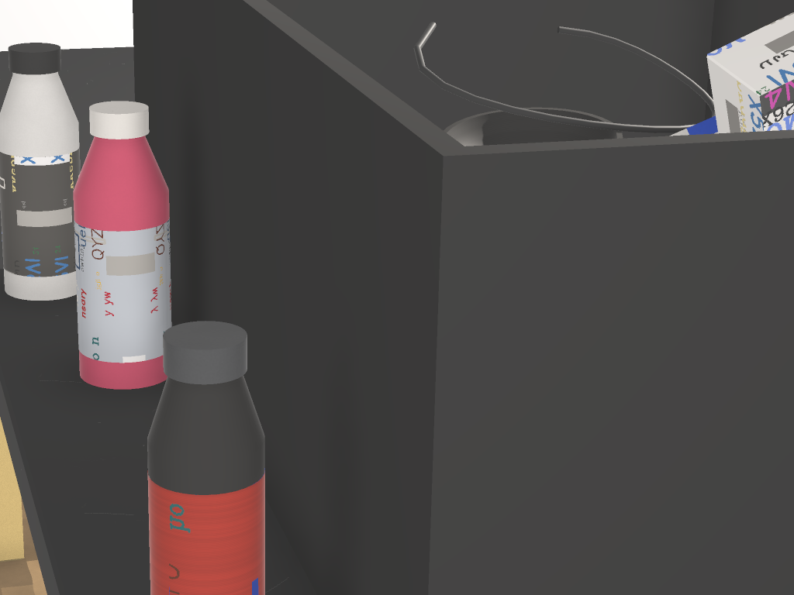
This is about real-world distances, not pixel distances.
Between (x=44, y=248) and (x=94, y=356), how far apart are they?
0.145m

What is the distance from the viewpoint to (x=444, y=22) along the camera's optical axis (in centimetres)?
113.2

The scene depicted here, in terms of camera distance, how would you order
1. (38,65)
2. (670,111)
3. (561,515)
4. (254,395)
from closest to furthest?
(561,515)
(254,395)
(38,65)
(670,111)

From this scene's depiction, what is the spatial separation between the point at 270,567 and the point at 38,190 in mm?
374

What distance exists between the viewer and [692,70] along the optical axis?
119.4 centimetres

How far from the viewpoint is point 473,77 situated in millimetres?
1150

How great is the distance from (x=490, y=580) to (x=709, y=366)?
9.9 centimetres

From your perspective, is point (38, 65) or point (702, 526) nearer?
point (702, 526)

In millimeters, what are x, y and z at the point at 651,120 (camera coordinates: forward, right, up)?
(1198, 173, 121)

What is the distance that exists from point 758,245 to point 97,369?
45.5 centimetres

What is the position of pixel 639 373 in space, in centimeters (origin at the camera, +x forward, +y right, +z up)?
(56.4, 7.8, -2.4)

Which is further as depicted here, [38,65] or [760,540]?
[38,65]

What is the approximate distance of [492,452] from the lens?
0.558 metres

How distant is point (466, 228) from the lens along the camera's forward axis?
0.530 meters

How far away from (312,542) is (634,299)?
8.75 inches

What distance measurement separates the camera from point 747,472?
589 millimetres

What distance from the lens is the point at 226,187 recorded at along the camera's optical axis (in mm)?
838

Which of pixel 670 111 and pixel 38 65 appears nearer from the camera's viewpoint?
pixel 38 65

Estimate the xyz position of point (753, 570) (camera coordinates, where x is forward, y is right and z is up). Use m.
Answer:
(0.603, 0.122, -0.094)

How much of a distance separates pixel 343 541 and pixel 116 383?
0.936ft

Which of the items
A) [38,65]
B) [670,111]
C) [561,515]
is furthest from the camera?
[670,111]

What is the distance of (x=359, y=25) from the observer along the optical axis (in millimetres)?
1116

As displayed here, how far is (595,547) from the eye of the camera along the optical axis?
1.905 ft
